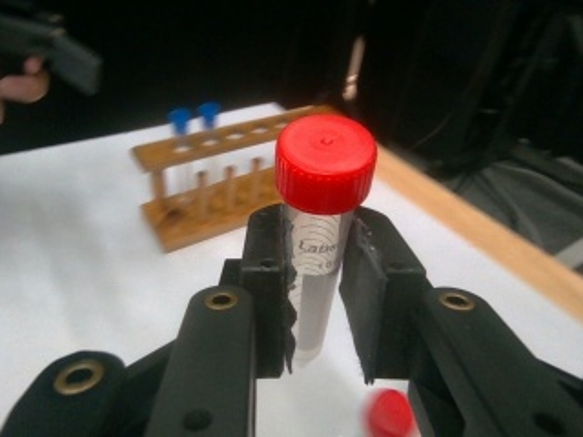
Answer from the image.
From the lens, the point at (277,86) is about 1.561m away.
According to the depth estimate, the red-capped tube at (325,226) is 0.078m from the camera.
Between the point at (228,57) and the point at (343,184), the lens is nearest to the point at (343,184).
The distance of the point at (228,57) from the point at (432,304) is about 1.327m.
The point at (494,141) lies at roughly 1.564m from the camera.
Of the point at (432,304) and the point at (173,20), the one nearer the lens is the point at (432,304).
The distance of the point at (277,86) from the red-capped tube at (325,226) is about 1.574m.
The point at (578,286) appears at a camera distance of 0.444m.
